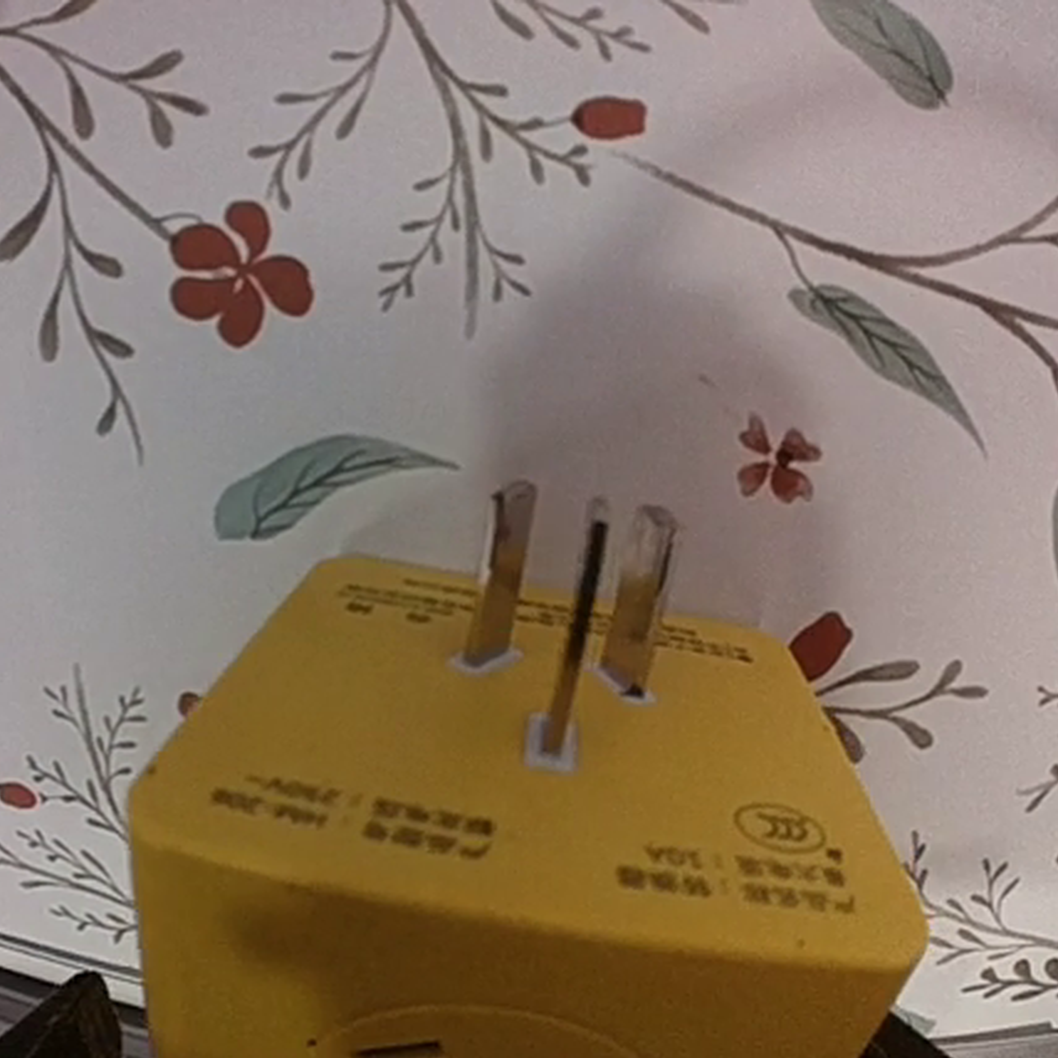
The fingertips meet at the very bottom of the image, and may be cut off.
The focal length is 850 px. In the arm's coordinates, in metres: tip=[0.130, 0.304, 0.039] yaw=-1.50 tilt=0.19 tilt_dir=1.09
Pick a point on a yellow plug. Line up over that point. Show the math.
Yellow plug: at (510, 844)
Where the gripper would land: (478, 874)
Gap right in the picture ≈ 0.009 m
Gap up in the picture ≈ 0.045 m
Picture right, in the arm's axes = (cos(yaw), sin(yaw)) = (cos(-1.50), sin(-1.50)) = (0.071, -0.997)
Picture up, in the arm's axes = (-sin(yaw), cos(yaw)) = (0.997, 0.071)
Move = gap right * picture right + gap up * picture up = 0.009 * (0.071, -0.997) + 0.045 * (0.997, 0.071) = (0.046, -0.006) m
Goal = tip + move = (0.130, 0.304) + (0.046, -0.006) = (0.176, 0.298) m
Distance to move = sqrt(0.046^2 + (-0.006)^2) = 0.046 m
Already lined up (within 0.02 m)? 0.046 >= 0.02, so no
